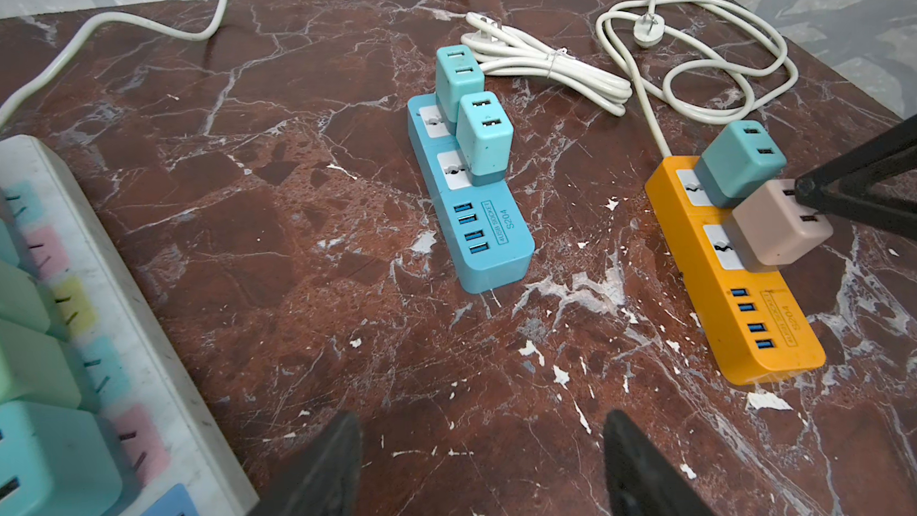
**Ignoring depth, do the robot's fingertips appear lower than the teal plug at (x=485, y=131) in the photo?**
yes

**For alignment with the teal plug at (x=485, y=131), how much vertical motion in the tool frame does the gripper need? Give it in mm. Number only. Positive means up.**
+31

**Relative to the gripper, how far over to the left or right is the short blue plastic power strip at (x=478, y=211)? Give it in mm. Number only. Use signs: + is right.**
-2

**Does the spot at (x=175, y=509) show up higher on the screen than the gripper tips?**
no

